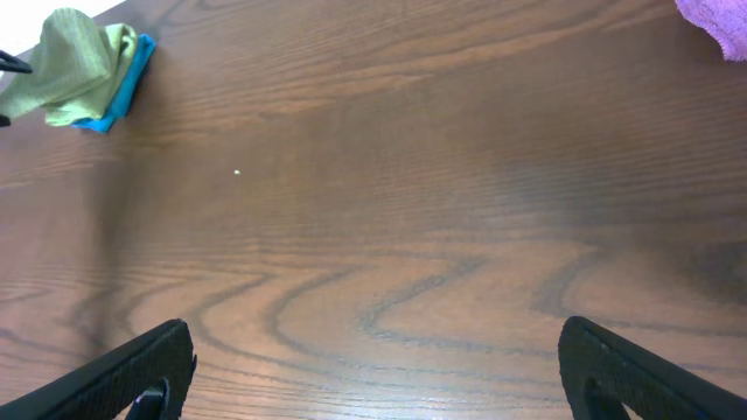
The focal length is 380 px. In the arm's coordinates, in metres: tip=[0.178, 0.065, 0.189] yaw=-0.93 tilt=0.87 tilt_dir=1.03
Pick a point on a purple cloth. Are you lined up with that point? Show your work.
Purple cloth: at (712, 19)
Spot straight below the gripper: (489, 350)
Error right in the image: about 0.174 m
Error up in the image: about 0.216 m
Image right, in the arm's axes = (cos(yaw), sin(yaw)) = (cos(-0.93), sin(-0.93)) = (0.598, -0.802)
Image up, in the arm's axes = (-sin(yaw), cos(yaw)) = (0.802, 0.598)
Move = error right * image right + error up * image up = 0.174 * (0.598, -0.802) + 0.216 * (0.802, 0.598) = (0.277, -0.010) m
Goal = tip + move = (0.178, 0.065) + (0.277, -0.010) = (0.455, 0.055) m
Distance to move = sqrt(0.277^2 + (-0.010)^2) = 0.277 m
Lined up (within 0.02 m)? 0.277 >= 0.02, so no
